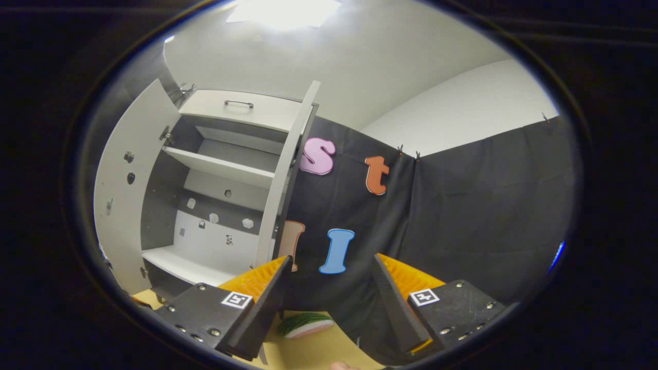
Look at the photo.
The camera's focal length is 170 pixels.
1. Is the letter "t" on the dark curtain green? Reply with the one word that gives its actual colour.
Orange
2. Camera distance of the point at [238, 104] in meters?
0.444 m
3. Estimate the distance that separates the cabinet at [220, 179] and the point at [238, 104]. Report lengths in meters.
0.418 m
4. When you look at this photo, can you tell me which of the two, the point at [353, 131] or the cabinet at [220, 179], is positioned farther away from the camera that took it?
The point at [353, 131]
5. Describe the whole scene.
A fisheye view shows a two-fingered gripper in front of an open white cabinet with shelves. Beside the cabinet, dark fabric hangs as a backdrop with large colourful letters on it. Plain pale walls and a bright ceiling light are visible above.
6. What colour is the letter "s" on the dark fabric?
The letter "s" is pink.
